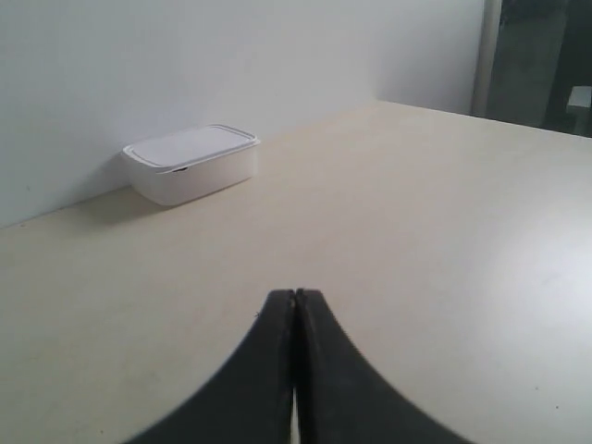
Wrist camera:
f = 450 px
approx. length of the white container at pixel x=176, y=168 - 7.5 inches
